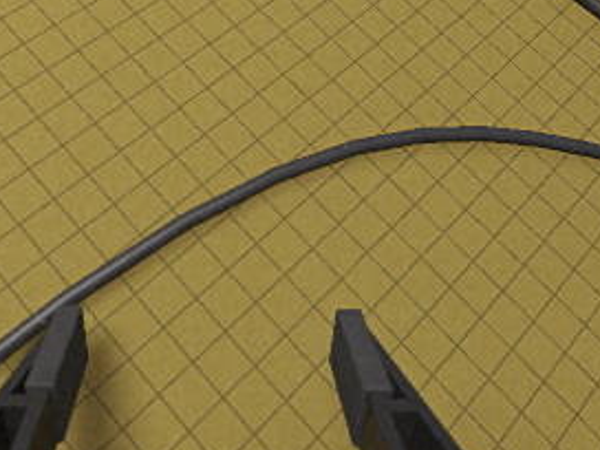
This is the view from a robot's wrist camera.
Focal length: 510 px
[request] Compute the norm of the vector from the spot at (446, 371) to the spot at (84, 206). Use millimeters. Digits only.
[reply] 110
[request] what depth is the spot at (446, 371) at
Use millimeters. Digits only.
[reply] 155
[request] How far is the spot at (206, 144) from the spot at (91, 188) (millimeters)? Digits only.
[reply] 37
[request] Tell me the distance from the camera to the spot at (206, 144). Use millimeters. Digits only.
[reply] 152
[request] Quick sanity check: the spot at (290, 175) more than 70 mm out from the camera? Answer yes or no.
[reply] Yes
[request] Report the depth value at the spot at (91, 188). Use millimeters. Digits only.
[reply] 137
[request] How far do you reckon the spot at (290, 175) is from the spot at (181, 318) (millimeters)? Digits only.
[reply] 52
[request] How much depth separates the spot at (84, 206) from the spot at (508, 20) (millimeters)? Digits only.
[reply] 67
